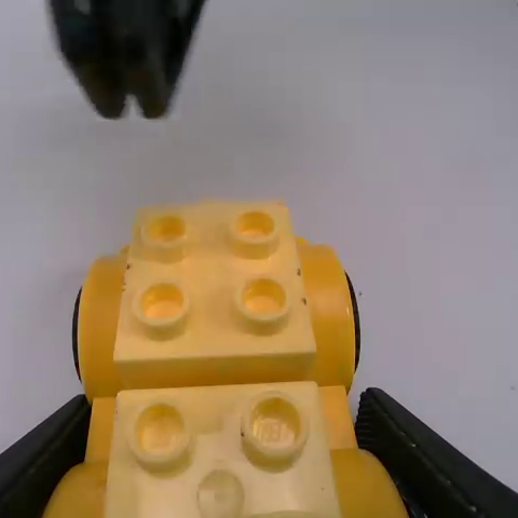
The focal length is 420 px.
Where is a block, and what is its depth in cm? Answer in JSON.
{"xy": [232, 450], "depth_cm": 6.3}
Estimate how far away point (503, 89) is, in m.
0.19
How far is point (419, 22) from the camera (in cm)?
22.4
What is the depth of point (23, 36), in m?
0.22
